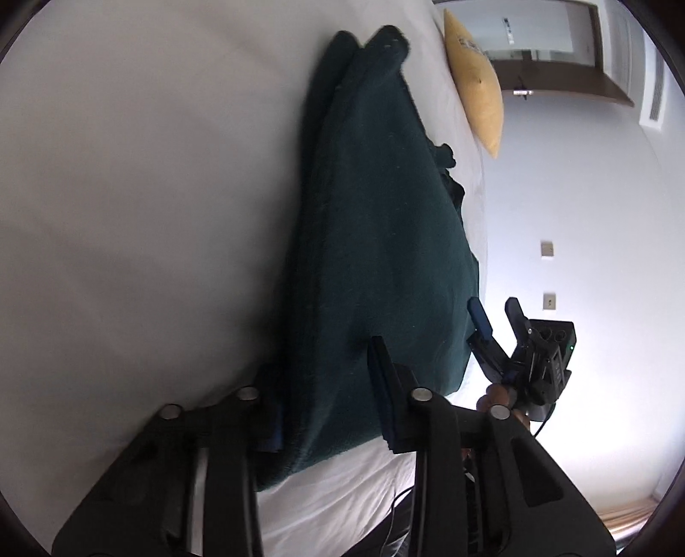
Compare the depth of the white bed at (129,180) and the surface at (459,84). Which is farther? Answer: surface at (459,84)
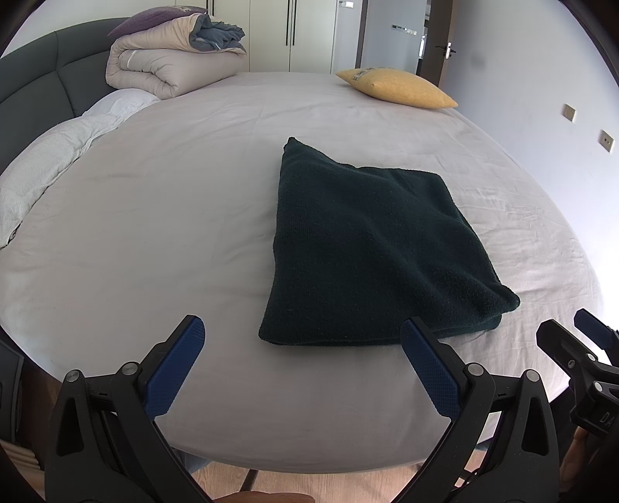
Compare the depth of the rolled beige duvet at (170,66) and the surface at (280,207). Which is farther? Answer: rolled beige duvet at (170,66)
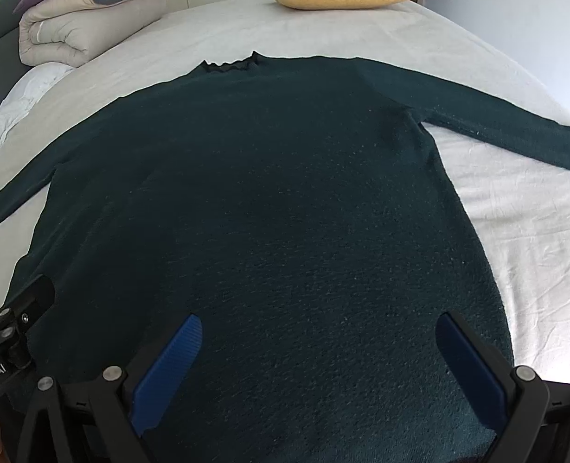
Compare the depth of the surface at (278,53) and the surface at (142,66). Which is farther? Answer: surface at (142,66)
